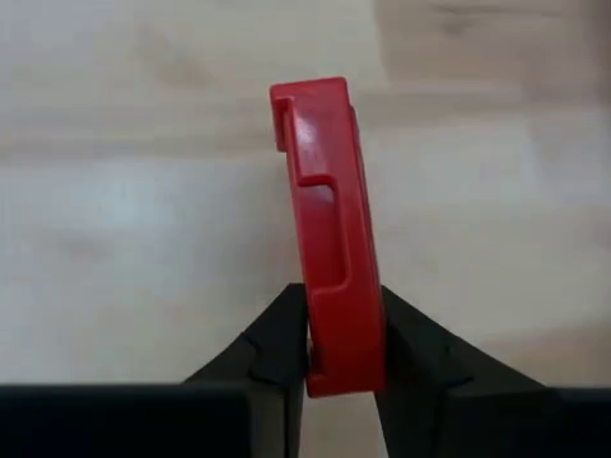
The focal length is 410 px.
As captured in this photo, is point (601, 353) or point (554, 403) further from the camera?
point (601, 353)

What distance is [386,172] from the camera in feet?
0.451

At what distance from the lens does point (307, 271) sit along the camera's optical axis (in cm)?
7.9

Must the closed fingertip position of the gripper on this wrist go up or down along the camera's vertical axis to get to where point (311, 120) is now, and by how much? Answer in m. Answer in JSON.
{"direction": "up", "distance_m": 0.040}

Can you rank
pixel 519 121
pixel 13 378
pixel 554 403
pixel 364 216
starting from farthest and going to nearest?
pixel 519 121 > pixel 13 378 > pixel 364 216 > pixel 554 403

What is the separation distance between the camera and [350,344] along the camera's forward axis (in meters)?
0.077

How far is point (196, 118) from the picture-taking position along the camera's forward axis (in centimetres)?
12.7

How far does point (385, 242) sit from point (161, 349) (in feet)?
0.244

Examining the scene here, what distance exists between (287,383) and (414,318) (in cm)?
3.4

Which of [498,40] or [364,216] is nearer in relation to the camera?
[364,216]

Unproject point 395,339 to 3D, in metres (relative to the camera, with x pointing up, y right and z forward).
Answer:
(-0.021, 0.017, 0.078)

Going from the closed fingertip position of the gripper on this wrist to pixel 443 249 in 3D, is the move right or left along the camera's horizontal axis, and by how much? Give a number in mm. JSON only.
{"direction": "right", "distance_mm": 37}

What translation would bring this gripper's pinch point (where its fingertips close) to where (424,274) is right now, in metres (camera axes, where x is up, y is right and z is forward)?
(0.005, 0.030, 0.025)

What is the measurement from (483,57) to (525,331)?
9.9 cm

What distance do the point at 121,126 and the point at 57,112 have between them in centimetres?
1.8

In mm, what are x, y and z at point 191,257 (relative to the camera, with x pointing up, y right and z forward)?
(-8, -33, 120)

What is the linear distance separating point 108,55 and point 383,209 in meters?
0.098

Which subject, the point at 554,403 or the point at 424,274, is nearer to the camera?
the point at 554,403

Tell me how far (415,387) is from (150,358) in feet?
0.250

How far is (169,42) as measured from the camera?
0.129m

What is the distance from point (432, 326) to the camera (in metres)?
0.080

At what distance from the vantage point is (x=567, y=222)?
0.149 meters

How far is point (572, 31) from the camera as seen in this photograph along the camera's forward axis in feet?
0.539

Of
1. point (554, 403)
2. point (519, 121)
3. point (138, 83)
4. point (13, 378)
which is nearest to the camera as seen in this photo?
point (554, 403)

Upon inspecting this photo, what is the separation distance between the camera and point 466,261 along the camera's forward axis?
5.44 inches

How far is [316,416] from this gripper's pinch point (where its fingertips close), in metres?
0.037

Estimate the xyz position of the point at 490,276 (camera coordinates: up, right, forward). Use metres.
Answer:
(-0.016, 0.062, 0.139)
